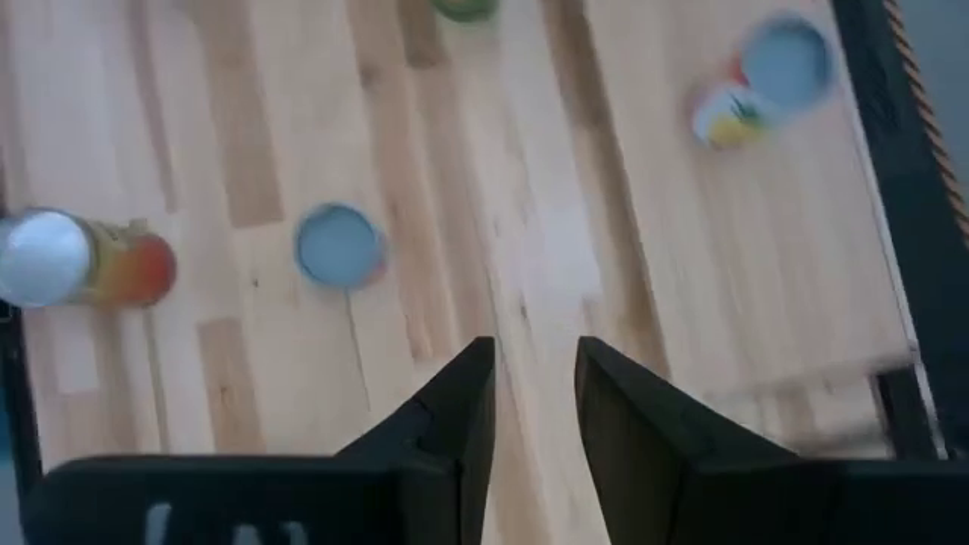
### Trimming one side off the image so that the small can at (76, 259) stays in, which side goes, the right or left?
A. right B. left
A. right

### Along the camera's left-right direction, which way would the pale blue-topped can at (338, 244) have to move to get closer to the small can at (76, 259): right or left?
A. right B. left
B. left

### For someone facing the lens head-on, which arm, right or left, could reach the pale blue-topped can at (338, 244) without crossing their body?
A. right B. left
A. right

